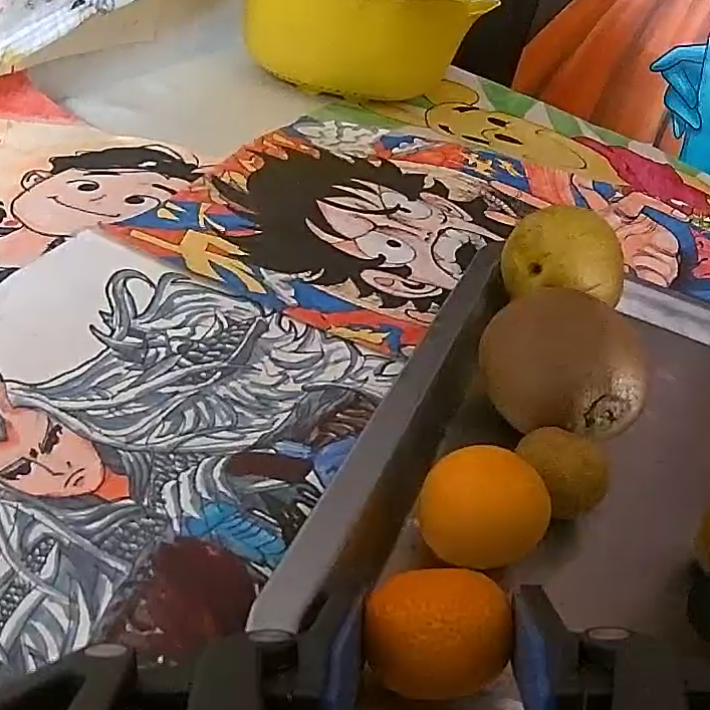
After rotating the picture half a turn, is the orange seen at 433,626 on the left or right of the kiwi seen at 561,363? right
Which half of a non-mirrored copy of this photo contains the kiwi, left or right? right
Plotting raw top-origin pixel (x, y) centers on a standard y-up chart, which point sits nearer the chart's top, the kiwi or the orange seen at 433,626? the orange
